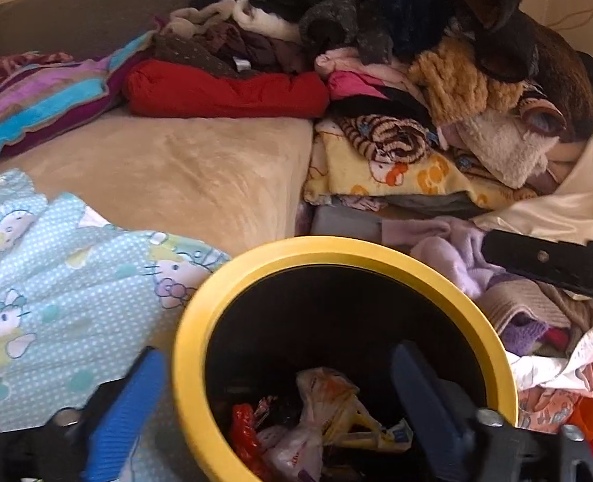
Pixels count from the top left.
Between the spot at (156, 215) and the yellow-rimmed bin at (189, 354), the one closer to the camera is the yellow-rimmed bin at (189, 354).
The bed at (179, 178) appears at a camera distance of 45.6 cm.
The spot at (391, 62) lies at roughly 67.3 cm from the camera.
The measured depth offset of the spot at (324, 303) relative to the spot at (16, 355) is 15.9 cm.
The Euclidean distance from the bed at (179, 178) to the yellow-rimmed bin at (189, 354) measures 32.6 cm.
